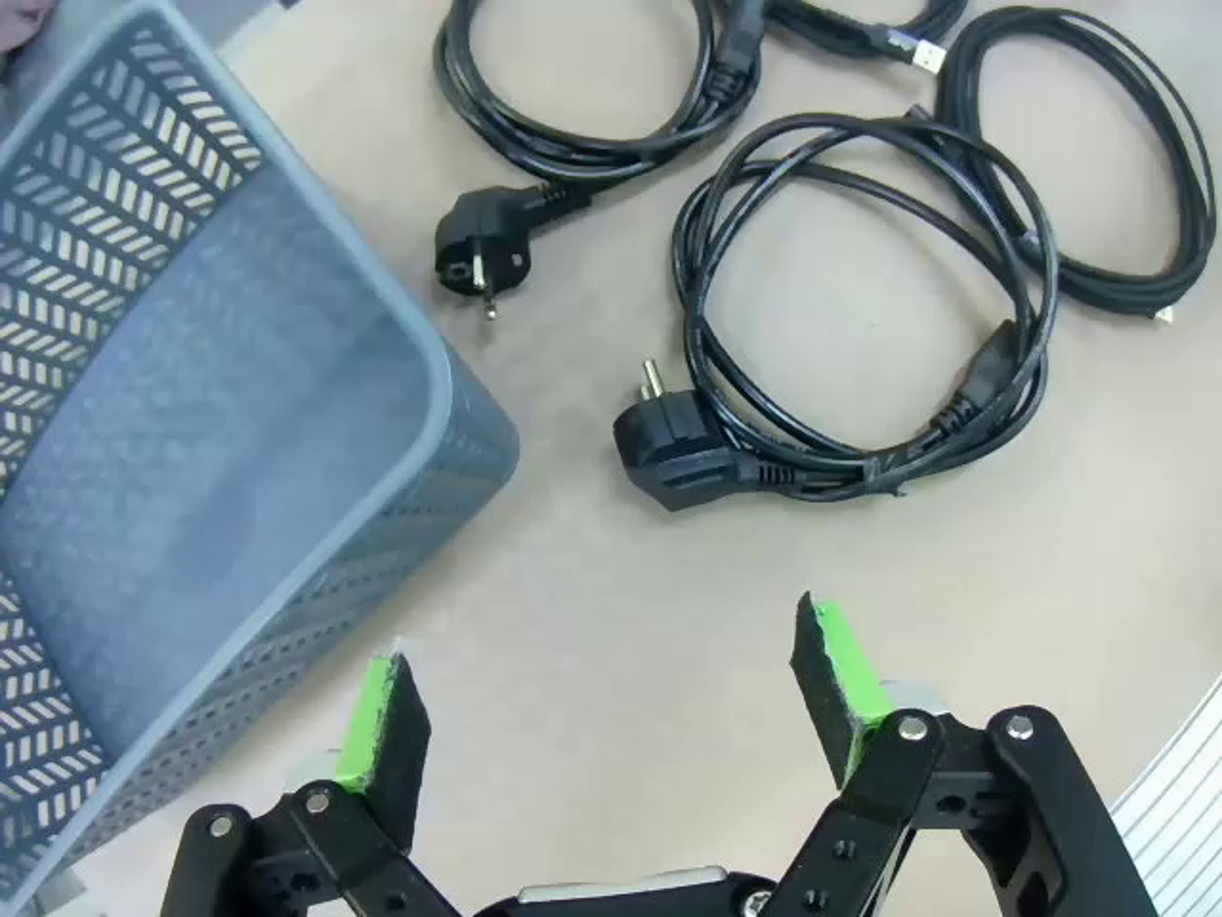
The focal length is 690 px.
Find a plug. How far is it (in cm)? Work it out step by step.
Position in the image: (676, 453)
Edge pixels: (636, 486), (715, 414)
Apparent span = sqrt((715 - 636)^2 + (486 - 414)^2) = 107 px
Physical span: about 3.7 cm
Distance from the camera = focal length * physical span / apparent span = 690 * 3.7 / 107 = 23.9 cm
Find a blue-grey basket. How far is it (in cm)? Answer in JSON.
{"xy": [226, 478], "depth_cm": 27.9}
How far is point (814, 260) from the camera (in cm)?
26.7
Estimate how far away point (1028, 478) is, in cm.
25.5
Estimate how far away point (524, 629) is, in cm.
26.7
